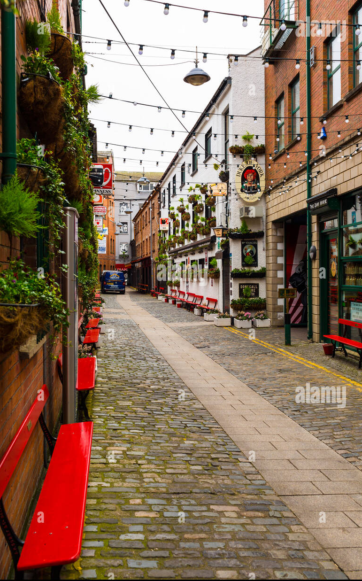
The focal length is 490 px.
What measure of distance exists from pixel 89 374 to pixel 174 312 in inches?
703

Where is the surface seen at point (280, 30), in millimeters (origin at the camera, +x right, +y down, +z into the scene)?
(2870, -7499, 14264)

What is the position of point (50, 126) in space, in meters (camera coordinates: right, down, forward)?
(-1.15, -1.45, 4.36)

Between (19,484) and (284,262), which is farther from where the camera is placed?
(284,262)

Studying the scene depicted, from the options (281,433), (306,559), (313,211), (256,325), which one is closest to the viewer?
(306,559)

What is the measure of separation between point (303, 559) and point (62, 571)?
1.62 meters

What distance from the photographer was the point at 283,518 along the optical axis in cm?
396

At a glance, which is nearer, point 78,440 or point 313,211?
point 78,440

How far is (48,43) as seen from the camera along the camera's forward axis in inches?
179

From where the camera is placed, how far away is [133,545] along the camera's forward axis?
3489 mm

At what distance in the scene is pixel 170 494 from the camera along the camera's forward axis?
435cm

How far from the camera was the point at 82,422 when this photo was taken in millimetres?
4751

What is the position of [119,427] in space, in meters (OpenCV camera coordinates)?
(-0.76, 1.71, 6.13)

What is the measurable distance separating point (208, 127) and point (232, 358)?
47.0 ft

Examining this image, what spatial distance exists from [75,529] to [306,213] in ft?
43.4

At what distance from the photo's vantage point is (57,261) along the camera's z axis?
7028 millimetres

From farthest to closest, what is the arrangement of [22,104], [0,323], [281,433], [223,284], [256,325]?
[223,284] → [256,325] → [281,433] → [22,104] → [0,323]

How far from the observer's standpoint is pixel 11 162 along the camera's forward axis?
124 inches

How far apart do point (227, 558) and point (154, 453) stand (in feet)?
6.76

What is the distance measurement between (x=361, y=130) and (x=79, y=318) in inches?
291

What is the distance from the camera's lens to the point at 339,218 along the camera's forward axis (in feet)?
37.8

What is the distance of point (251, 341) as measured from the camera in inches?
550
